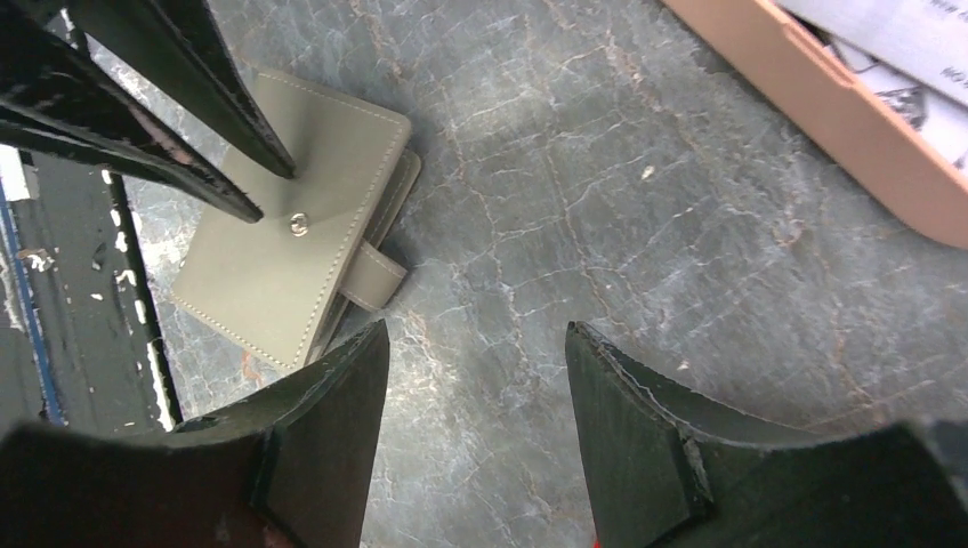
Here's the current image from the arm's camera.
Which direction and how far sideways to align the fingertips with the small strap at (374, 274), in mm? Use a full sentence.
The sideways correction needed to align the end effector with the small strap at (374, 274) is 39 millimetres left.
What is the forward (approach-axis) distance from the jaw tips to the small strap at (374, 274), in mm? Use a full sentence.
Looking down the gripper's axis, the fingertips are behind the small strap at (374, 274) by 37 millimetres.
